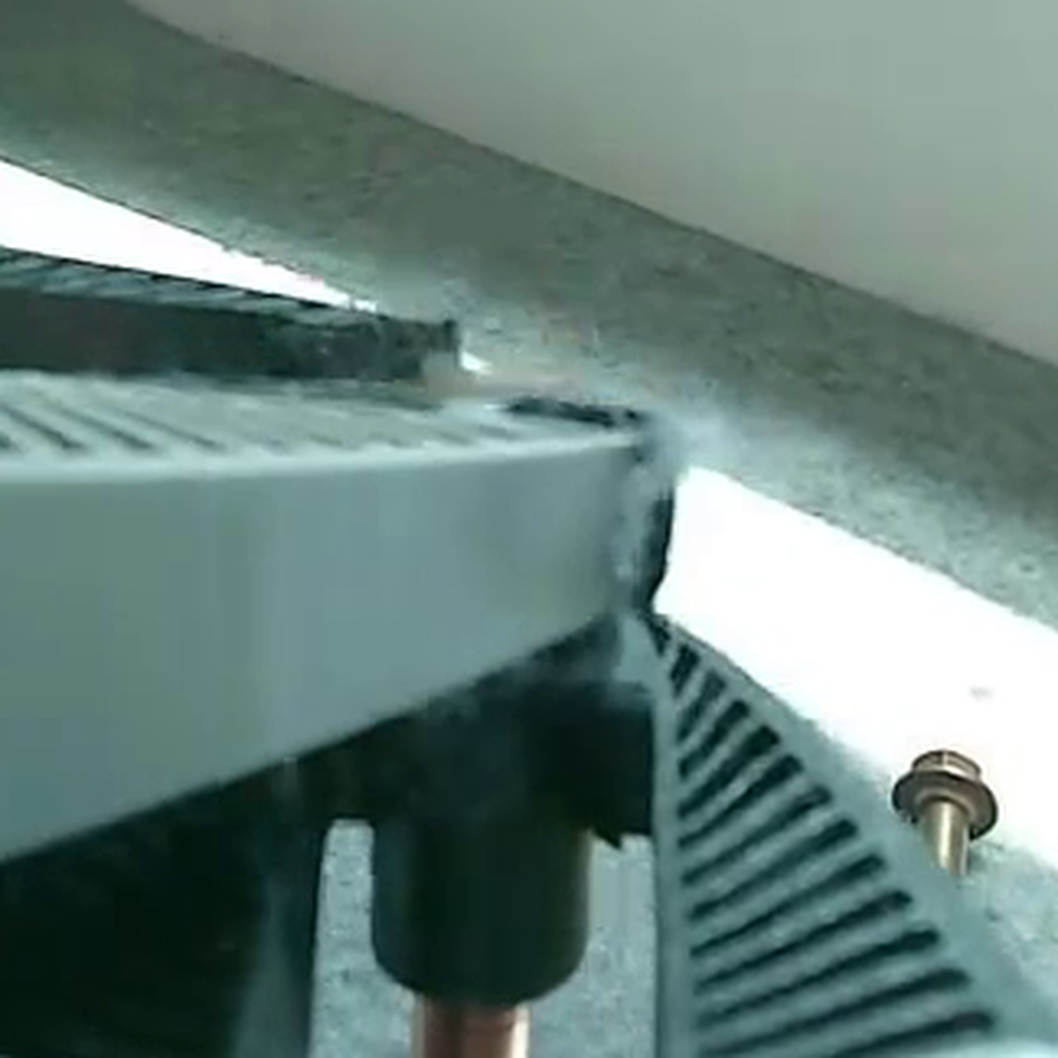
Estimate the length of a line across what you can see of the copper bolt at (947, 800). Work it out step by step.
Actual span ≈ 1.8 cm
Opposite edges: (915, 759), (975, 836)
Span in pixels = √((975 − 915)² + (836 − 759)²) = 98 px
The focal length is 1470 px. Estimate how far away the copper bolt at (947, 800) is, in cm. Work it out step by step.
Distance from the camera = focal length × actual span / span in pixels = 1470 × 1.8 / 98 = 27.0 cm
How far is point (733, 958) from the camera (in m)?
0.084
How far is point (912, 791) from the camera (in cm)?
29.2
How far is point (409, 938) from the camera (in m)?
0.114
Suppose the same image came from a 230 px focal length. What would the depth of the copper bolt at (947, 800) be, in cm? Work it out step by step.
Distance from the camera = focal length × actual span / span in pixels = 230 × 1.8 / 98 = 4.2 cm
